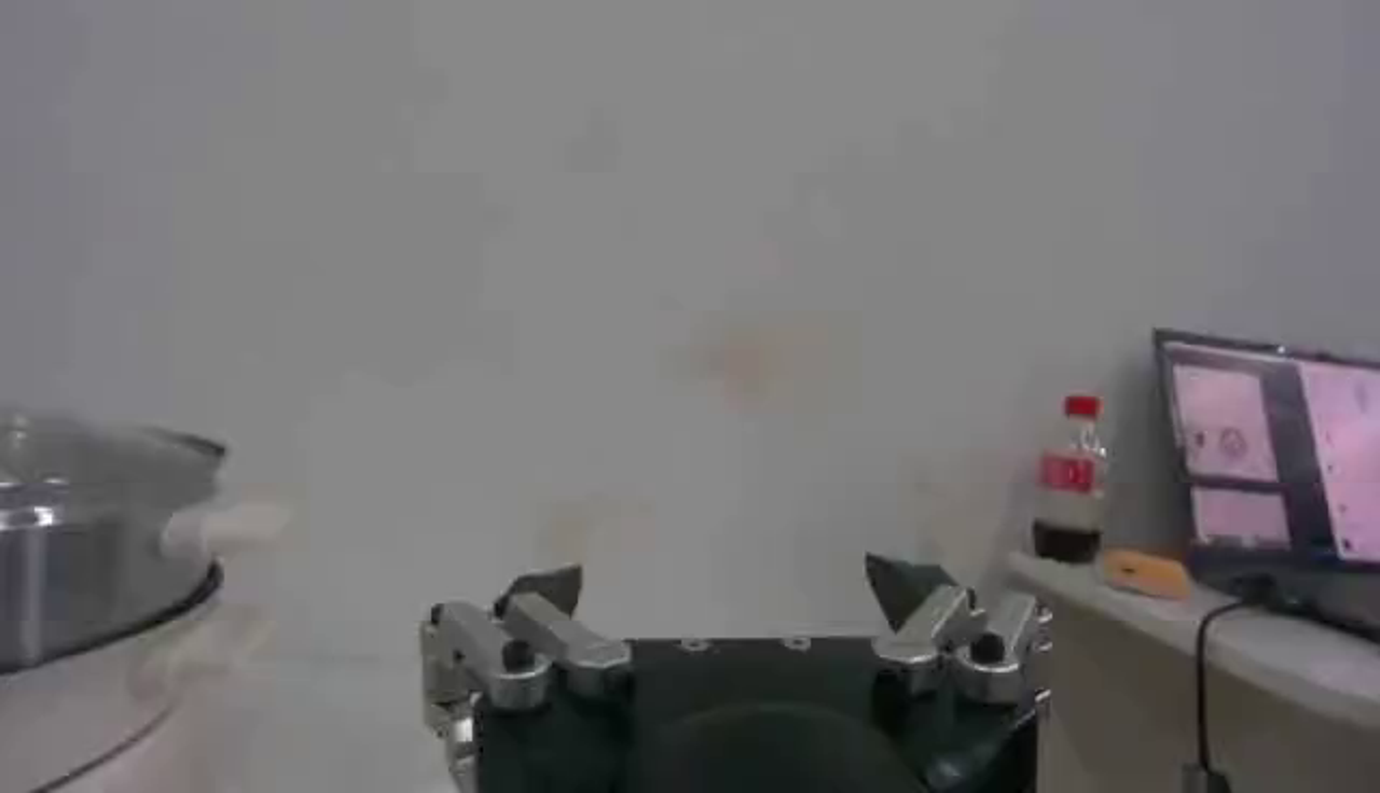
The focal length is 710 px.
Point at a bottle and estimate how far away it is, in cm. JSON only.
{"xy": [1074, 457], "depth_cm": 71.2}
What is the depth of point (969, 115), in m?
0.729
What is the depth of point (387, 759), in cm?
49.9
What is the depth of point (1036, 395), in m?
0.792
